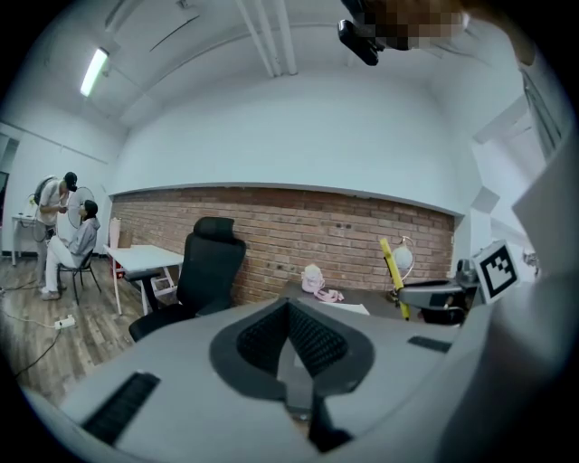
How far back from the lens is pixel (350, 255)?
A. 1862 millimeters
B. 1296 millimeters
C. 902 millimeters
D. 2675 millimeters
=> C.
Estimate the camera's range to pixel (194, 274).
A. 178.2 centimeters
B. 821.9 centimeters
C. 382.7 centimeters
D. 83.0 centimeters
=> D.
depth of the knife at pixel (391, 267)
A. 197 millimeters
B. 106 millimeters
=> A.
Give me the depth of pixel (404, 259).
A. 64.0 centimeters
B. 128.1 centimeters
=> A.
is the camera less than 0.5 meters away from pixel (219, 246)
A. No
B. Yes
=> A.
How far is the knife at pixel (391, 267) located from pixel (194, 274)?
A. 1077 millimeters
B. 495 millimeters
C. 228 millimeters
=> A.
